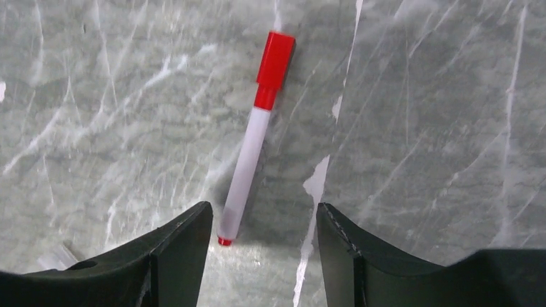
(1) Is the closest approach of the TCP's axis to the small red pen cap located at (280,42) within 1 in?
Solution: No.
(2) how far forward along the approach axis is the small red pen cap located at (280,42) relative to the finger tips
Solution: ~2 in.
